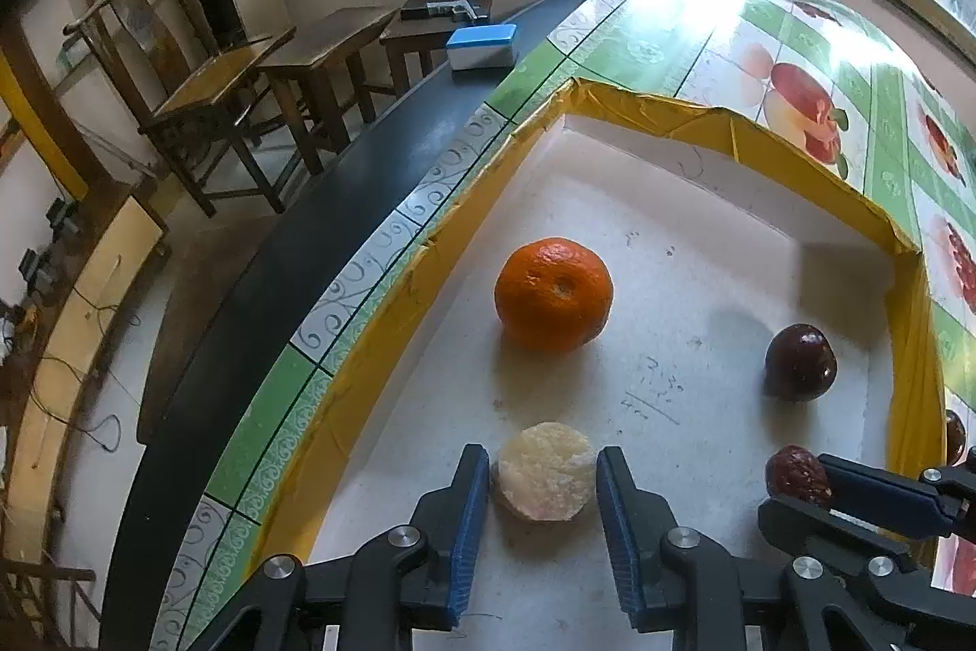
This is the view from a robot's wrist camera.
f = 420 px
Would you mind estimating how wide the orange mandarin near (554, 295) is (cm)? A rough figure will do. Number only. 4
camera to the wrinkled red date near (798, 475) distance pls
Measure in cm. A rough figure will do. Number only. 11
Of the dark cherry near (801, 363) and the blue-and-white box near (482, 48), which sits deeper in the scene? blue-and-white box
